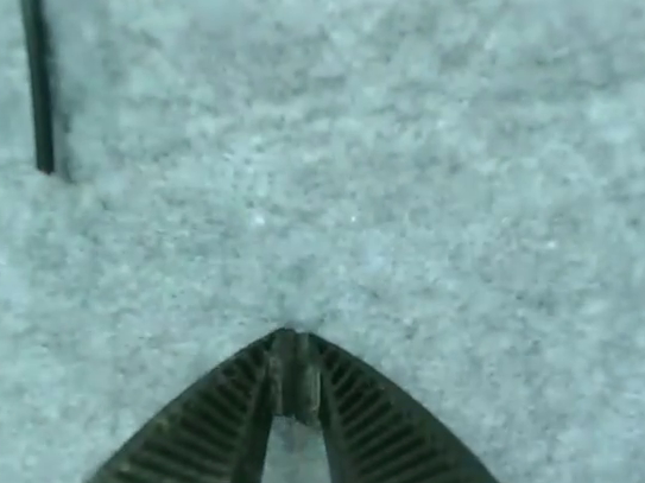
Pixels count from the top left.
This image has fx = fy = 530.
what is distance of the point at column 260, row 156 to the camera
Give it in cm. Number only. 10.9
Tell me the distance between the point at column 450, row 311 and the point at column 56, row 95. Give it in cm. Number only. 8.8
Estimate how far from the lens the point at column 56, row 95 is. Give it in cm. Number only. 10.4
Give me the depth of the point at column 257, row 90. Give it in cm. Number only. 10.5
distance camera the point at column 51, row 32
Give it in cm. Number only. 10.2
How much is the distance from the point at column 260, row 156 to the point at column 51, row 32 (cm)? Number only. 4.4
I'm wondering how far the point at column 210, row 13 is from the point at column 257, row 90. Give it in cm. Number only. 1.6
